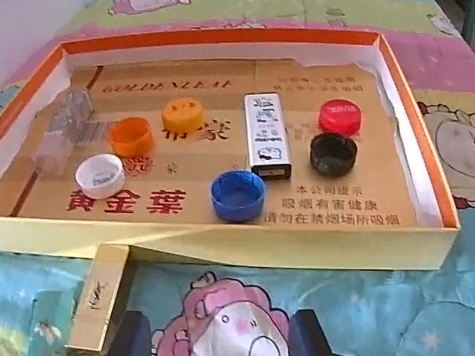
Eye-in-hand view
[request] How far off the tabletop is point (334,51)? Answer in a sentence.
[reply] Point (334,51) is 0.015 meters above the tabletop.
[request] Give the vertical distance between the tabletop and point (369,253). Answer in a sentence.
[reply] Relative to the tabletop, the height of point (369,253) is 0.016 meters.
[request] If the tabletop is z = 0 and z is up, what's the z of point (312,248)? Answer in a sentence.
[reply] Point (312,248) is 0.019 meters above the tabletop.
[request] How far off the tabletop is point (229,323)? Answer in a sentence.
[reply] Relative to the tabletop, the height of point (229,323) is 0.000 meters.
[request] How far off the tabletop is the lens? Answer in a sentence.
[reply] The lens's height over the tabletop is 0.182 meters.
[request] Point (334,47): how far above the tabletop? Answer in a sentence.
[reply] Point (334,47) is 0.019 meters above the tabletop.
